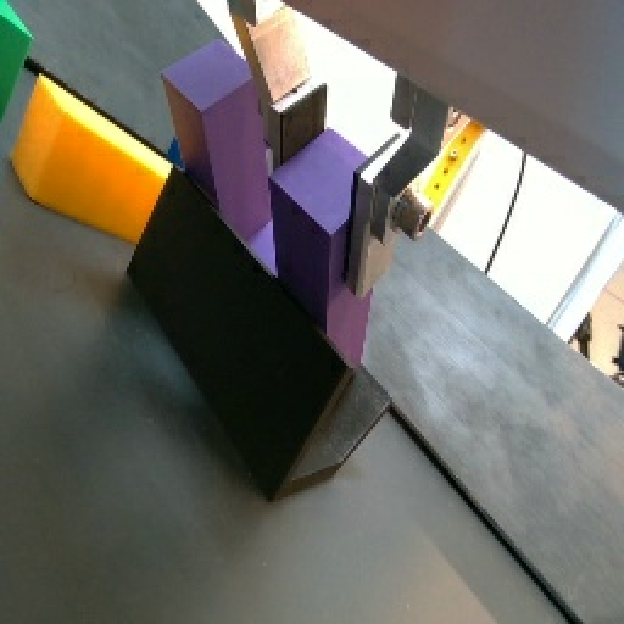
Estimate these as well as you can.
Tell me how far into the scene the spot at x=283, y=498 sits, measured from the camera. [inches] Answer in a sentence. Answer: The spot at x=283, y=498 appears at a camera distance of 5.9 inches.
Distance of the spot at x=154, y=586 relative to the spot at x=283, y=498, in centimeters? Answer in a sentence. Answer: From the spot at x=283, y=498 to the spot at x=154, y=586 it is 6.6 centimeters.
